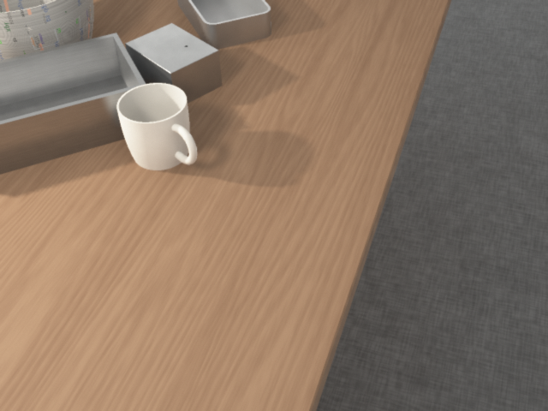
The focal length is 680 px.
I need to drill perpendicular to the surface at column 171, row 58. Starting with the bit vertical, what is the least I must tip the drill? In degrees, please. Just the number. 0
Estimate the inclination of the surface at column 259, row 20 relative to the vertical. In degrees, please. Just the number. 1
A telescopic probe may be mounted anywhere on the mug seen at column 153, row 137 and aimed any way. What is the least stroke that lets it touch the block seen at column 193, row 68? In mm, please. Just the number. 55
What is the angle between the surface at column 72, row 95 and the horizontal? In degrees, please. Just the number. 0
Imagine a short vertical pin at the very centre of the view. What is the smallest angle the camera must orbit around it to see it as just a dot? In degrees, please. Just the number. 46
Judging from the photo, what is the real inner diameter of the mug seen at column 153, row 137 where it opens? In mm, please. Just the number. 82
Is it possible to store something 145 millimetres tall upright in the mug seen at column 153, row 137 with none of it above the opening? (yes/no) no
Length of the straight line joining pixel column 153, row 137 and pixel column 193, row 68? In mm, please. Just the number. 168
